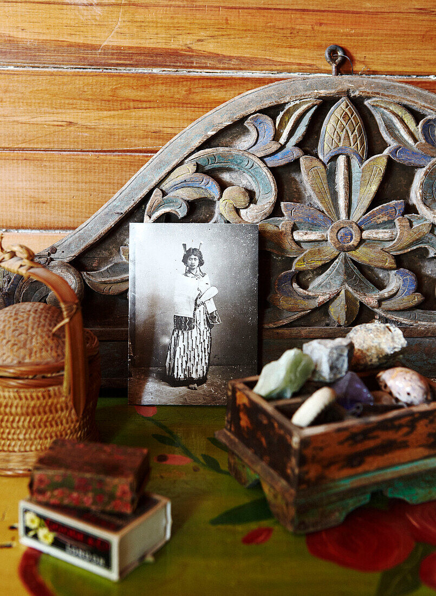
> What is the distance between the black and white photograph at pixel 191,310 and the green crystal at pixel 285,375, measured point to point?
162 millimeters.
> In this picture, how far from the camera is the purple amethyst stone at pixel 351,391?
495 millimeters.
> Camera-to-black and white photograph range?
623 millimeters.
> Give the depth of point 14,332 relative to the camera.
504 millimeters.
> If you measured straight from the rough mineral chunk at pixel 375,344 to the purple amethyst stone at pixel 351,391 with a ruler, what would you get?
58 millimeters.
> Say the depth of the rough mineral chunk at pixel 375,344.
538 millimeters.
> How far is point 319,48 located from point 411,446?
383 millimeters.
